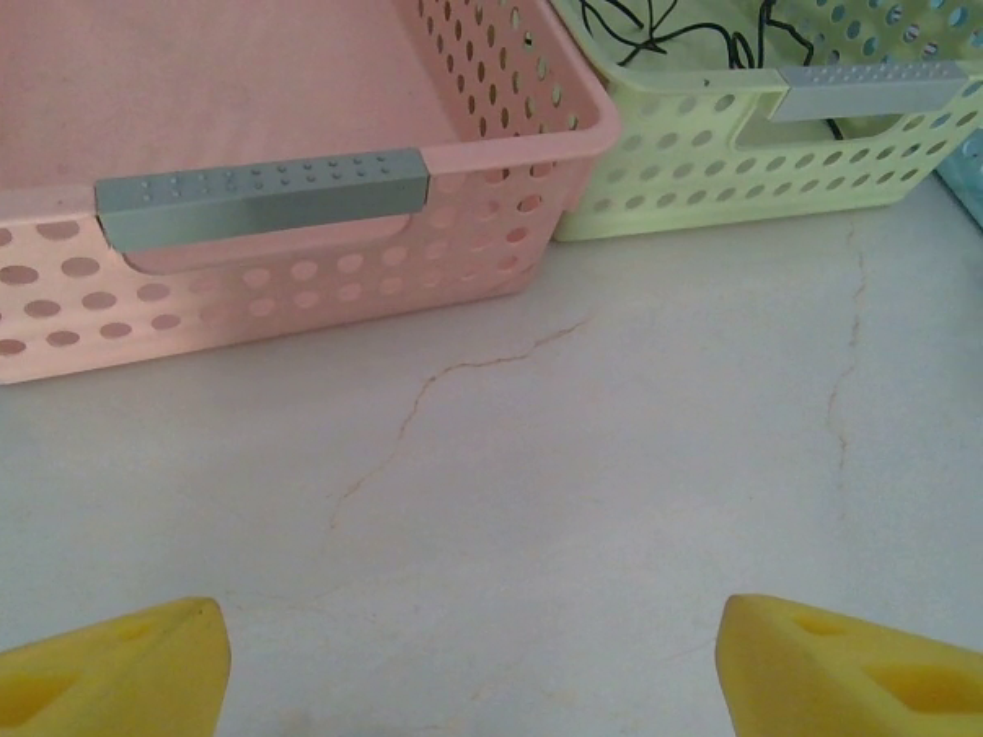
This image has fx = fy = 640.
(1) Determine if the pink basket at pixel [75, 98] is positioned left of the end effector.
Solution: yes
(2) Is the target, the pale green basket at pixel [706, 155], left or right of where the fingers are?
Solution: right
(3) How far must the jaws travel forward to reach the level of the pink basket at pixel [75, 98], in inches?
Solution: 9.0 inches
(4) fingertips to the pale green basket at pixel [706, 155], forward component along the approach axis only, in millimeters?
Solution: 183 millimeters
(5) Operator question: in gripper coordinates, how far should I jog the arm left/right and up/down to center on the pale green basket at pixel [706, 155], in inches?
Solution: 3.5 inches to the right and 1.9 inches up
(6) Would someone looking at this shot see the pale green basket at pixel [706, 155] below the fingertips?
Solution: no
